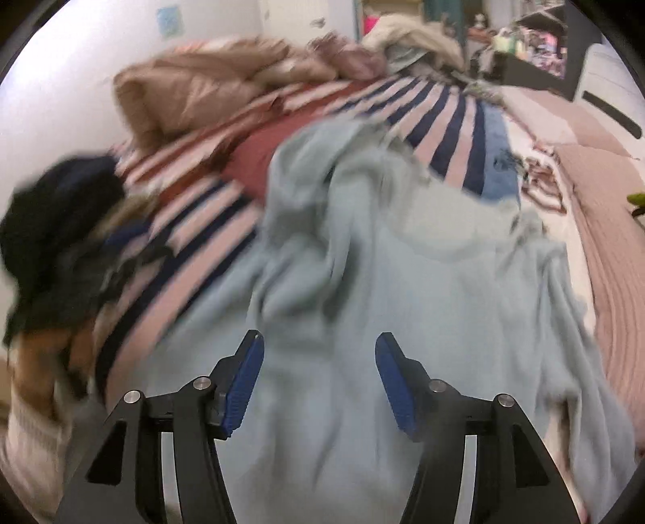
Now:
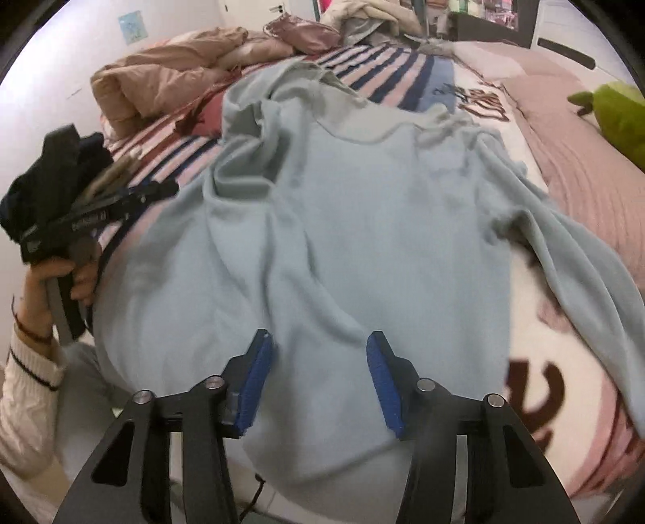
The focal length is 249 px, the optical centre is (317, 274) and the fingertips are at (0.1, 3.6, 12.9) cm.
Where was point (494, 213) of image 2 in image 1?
[551, 384]
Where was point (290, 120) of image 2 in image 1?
[355, 215]
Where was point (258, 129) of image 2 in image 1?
[316, 221]
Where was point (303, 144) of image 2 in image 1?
[370, 256]
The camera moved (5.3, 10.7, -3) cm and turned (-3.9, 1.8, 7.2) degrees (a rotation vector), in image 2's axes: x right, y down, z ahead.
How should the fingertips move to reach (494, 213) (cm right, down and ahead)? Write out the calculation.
In image 1: (551, 384)
Lens distortion: too large to triangulate
Depth ≈ 15.6 cm
Right of the camera ≈ 14.0 cm
Down from the camera ≈ -4.8 cm
Offset = (right, down, depth) − fingertips = (14.0, -4.8, 15.6) − (0.1, 3.6, 12.9) = (13.9, -8.4, 2.7) cm
Between the fingers? no
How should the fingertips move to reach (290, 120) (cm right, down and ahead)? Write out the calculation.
In image 1: (355, 215)
Lens distortion: too large to triangulate
Depth ≈ 24.9 cm
Right of the camera ≈ -3.1 cm
Down from the camera ≈ -17.9 cm
Offset = (right, down, depth) − fingertips = (-3.1, -17.9, 24.9) − (0.1, 3.6, 12.9) = (-3.2, -21.5, 12.0) cm
Between the fingers? no
